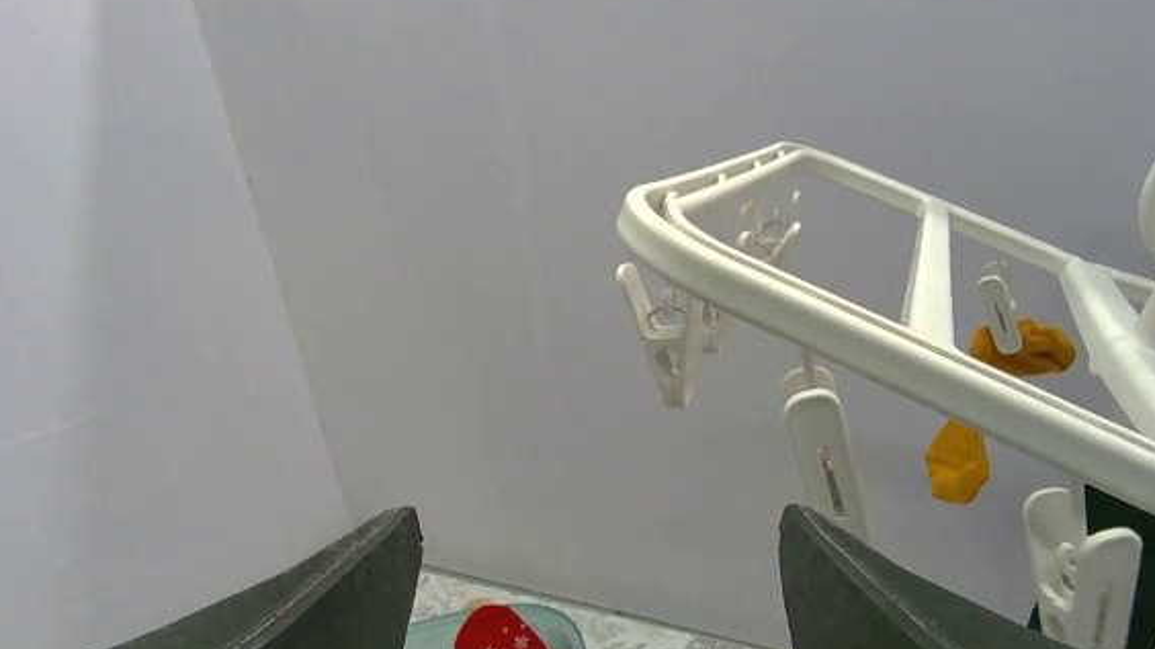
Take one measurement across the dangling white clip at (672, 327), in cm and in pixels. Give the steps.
Real size: about 2.2 cm
Opposite edges: (644, 339), (703, 316)
Apparent size = sqrt((703 - 644)^2 + (339 - 316)^2) = 63 px
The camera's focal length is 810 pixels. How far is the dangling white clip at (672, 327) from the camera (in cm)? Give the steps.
Depth = focal length * real size / apparent size = 810 * 2.2 / 63 = 28.3 cm
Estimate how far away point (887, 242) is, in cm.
65.3
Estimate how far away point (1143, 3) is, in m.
0.51
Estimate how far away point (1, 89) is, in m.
0.73
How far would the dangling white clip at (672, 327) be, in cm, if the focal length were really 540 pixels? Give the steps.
Depth = focal length * real size / apparent size = 540 * 2.2 / 63 = 18.9 cm
